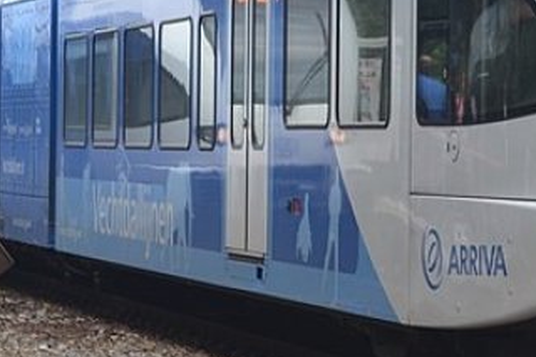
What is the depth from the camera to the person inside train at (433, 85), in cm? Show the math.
Opposite edges: (432, 55), (432, 124)
True span across the view ≈ 34.4 cm
Span in the image = 124 − 55 = 69 px
Focal length ≈ 2410 px
Distance = focal length × true span ÷ span in the image = 2410 × 34.4 ÷ 69 = 1201.5 cm
